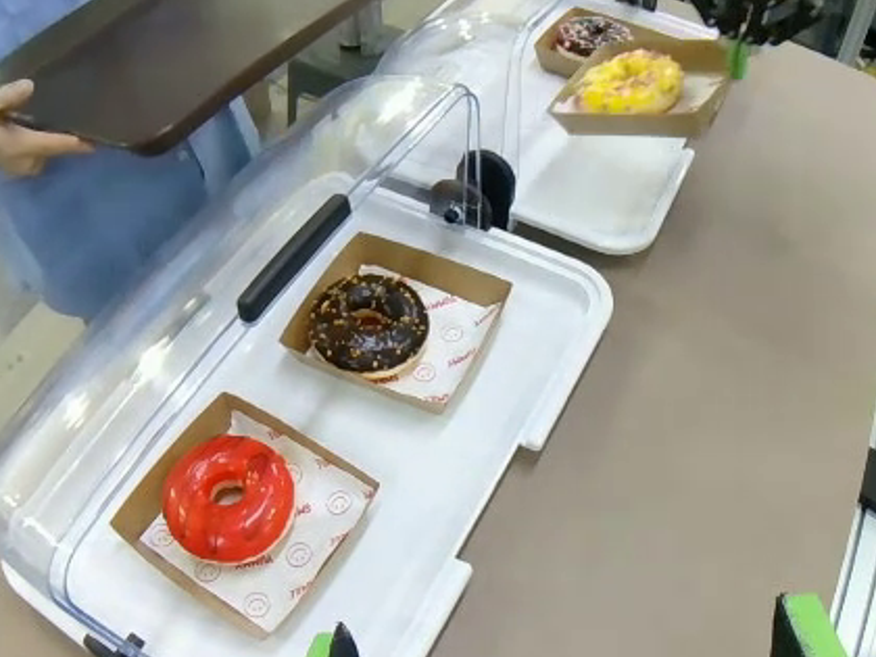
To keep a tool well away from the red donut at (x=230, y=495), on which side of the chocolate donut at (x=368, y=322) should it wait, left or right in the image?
Right
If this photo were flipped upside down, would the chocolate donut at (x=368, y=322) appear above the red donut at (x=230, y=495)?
No
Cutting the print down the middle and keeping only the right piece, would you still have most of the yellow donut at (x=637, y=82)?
Yes
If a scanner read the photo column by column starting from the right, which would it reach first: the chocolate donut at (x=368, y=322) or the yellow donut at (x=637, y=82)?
The yellow donut
